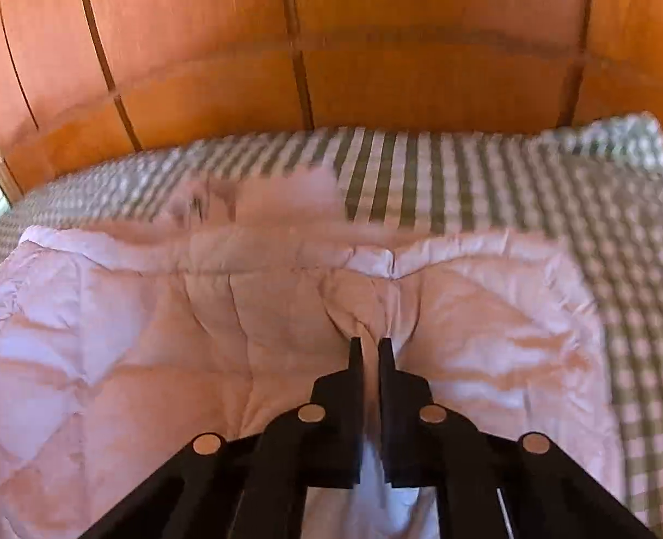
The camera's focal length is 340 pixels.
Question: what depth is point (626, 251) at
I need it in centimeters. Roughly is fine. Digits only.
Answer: 24

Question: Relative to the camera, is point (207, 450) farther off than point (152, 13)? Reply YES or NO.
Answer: NO

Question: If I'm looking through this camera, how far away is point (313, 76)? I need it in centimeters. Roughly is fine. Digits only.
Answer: 41

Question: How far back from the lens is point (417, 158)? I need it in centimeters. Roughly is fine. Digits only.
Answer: 36

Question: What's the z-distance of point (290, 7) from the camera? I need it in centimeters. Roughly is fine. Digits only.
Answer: 34

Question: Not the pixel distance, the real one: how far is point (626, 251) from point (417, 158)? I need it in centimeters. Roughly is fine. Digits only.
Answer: 25

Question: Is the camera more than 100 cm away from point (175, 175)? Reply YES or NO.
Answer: NO

